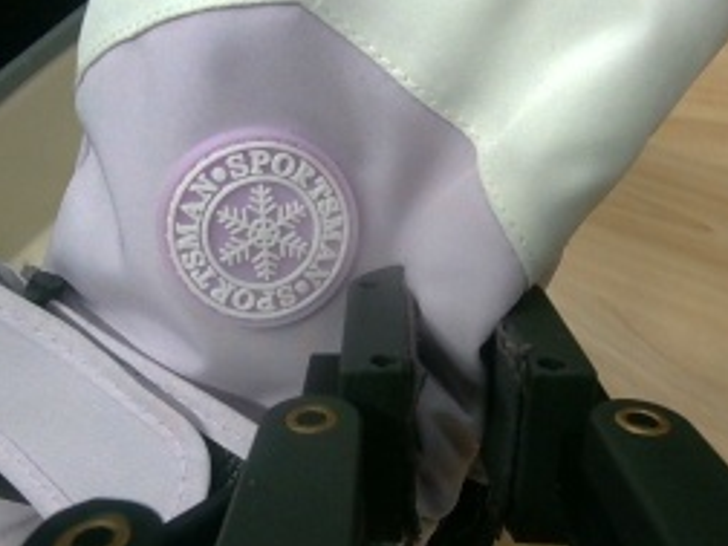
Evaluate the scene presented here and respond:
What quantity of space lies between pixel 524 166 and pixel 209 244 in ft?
0.150

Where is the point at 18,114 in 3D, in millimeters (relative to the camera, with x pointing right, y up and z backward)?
(-197, 91, -364)

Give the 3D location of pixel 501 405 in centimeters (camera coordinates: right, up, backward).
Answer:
(1.9, -1.8, -8.5)

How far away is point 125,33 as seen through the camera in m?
0.087

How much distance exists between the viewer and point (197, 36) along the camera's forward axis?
0.277 feet

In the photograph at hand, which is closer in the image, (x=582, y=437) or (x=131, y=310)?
(x=582, y=437)

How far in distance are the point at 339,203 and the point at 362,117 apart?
0.041 feet

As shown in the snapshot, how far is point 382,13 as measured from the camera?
0.084 meters

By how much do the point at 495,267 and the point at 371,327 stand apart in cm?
2.1

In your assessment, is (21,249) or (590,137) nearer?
(590,137)

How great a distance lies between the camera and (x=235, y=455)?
0.298 feet

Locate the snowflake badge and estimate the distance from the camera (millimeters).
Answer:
(261,232), 91 millimeters

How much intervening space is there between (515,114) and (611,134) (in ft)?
0.043

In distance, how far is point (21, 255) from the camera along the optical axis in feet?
1.291

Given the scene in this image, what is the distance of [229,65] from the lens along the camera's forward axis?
0.085 m

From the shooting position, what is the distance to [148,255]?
93mm

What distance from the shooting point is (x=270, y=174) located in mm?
88

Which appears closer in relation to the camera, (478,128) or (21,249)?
(478,128)
